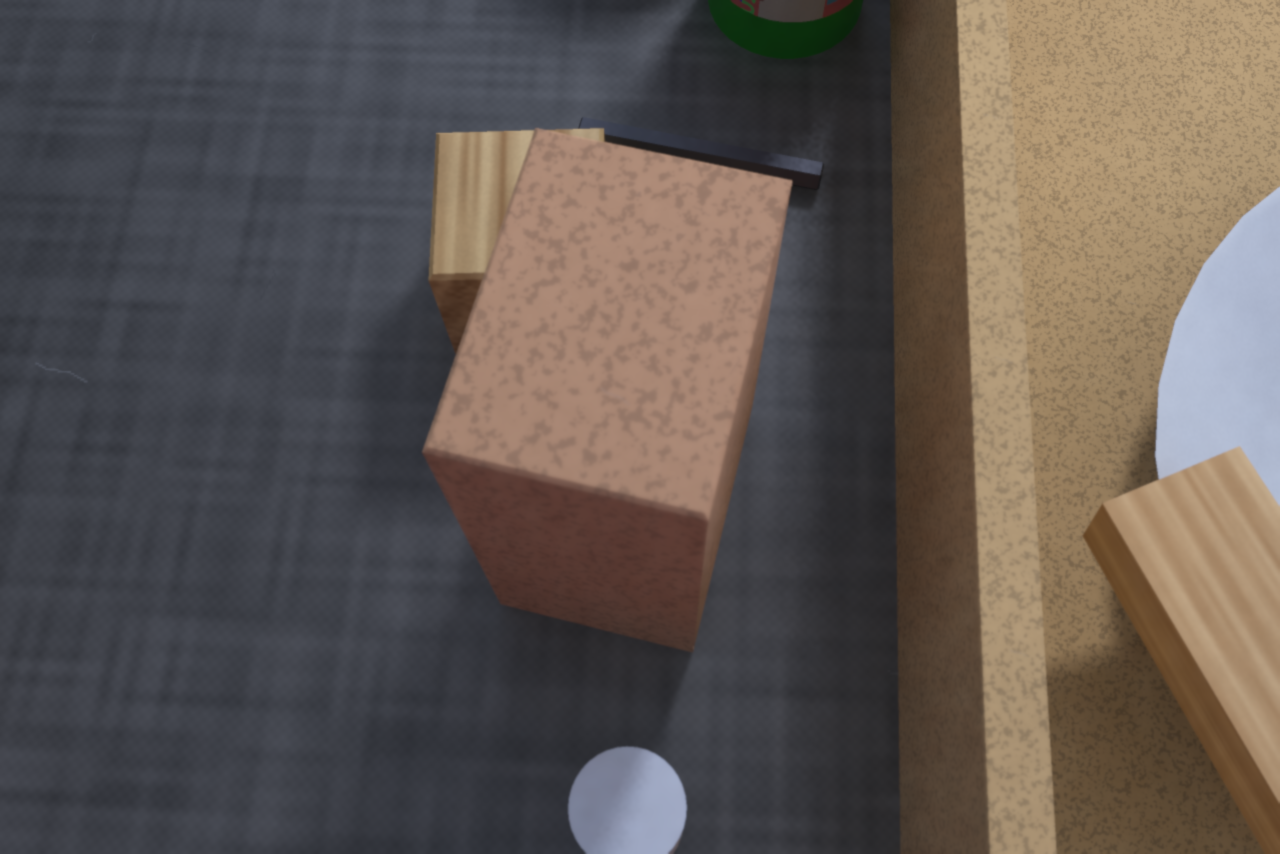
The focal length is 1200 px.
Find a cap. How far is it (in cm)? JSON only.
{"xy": [627, 804], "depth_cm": 23.0}
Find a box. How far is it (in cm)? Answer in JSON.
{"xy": [610, 383], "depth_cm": 19.0}
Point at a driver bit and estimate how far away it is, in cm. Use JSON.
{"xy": [712, 153], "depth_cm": 31.6}
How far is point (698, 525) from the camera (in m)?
0.185
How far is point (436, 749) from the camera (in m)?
0.266
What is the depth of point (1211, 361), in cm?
27.4
